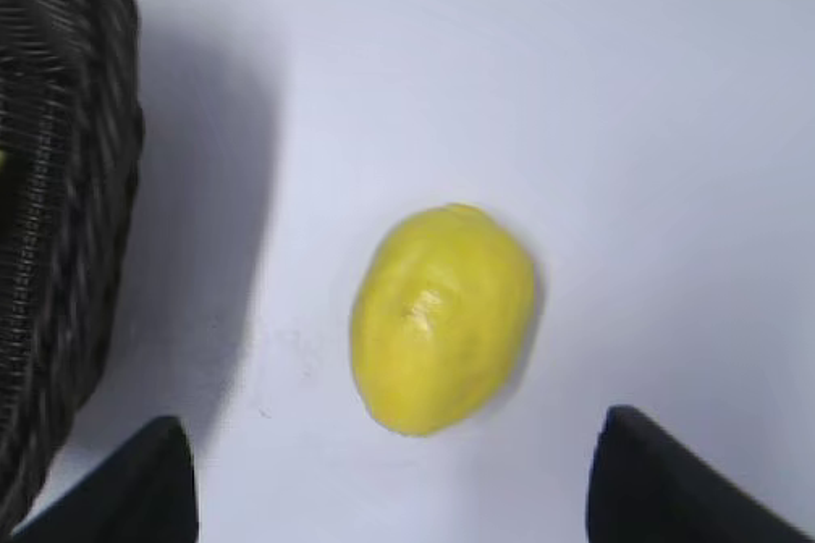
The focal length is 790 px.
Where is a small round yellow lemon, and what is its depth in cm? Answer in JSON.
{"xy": [442, 319], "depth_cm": 26.9}
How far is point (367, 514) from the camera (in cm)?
34.1
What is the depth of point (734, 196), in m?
0.300
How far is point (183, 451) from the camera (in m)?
0.115
